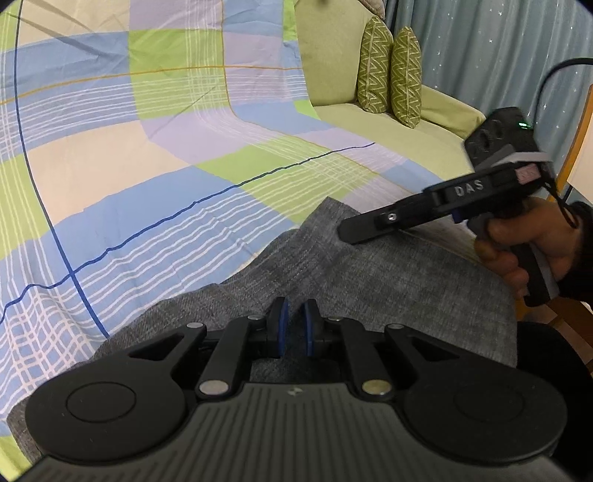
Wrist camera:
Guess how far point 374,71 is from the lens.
75.2 cm
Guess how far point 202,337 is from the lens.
8.7 cm
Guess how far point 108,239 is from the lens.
17.4 cm
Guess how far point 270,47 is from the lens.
43.7 cm
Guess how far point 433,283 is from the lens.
16.9 cm
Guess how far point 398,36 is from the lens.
66.2 cm
